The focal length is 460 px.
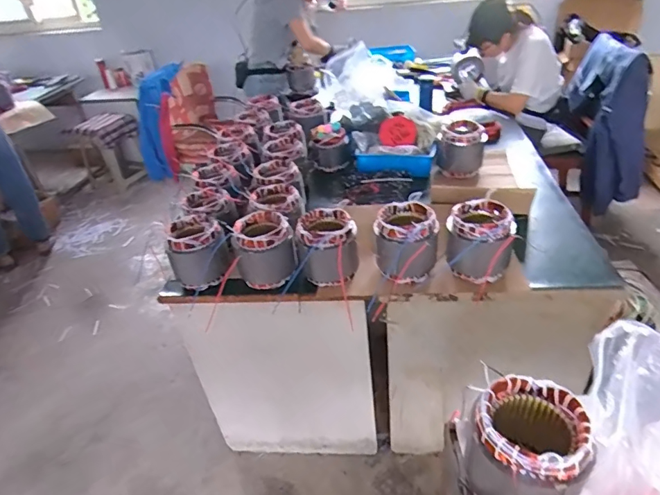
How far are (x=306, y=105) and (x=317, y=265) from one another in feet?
3.696

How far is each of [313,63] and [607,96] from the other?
5.304 ft

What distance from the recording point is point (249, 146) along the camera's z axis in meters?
1.708

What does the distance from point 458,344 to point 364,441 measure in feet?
1.903

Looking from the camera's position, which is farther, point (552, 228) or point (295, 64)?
point (295, 64)

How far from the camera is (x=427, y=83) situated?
2.050m

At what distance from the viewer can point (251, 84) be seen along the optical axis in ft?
9.012

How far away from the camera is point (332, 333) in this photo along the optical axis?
1.262 metres

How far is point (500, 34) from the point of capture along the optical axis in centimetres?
233.2

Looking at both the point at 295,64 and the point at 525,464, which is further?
the point at 295,64

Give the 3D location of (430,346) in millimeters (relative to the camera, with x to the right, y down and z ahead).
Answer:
(292, 290, 1333)

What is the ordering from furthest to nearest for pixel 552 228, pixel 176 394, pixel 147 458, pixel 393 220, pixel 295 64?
pixel 295 64, pixel 176 394, pixel 147 458, pixel 552 228, pixel 393 220

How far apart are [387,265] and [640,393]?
64.5 centimetres

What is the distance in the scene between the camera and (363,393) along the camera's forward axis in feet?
4.761

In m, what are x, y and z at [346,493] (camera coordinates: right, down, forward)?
(0.059, 0.851, 1.578)

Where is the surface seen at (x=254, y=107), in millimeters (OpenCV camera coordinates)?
(-351, -653, 2135)

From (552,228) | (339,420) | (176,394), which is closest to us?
(552,228)

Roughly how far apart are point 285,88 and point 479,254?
196.0cm

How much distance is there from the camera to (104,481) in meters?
1.721

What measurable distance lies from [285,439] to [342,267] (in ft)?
2.637

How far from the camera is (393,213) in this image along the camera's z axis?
120.7 cm

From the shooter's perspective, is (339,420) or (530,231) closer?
(530,231)

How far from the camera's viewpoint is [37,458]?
1824 millimetres
